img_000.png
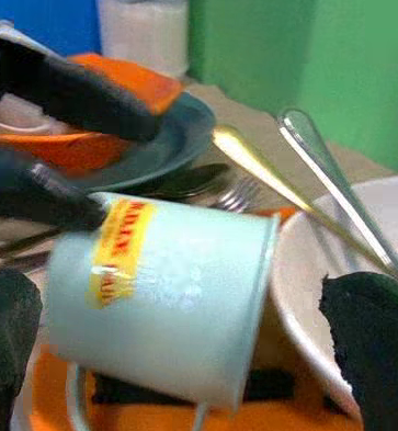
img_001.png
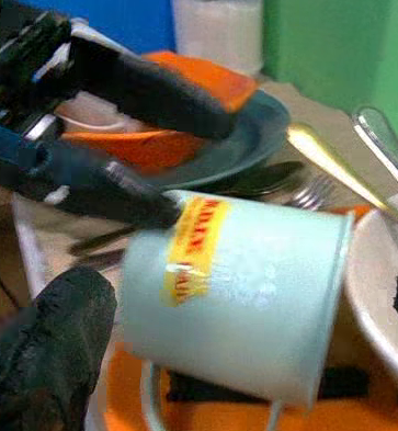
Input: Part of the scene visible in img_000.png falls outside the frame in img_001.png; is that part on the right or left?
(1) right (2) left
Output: (1) right
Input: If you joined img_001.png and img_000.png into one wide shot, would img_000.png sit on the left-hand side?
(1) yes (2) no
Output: (2) no
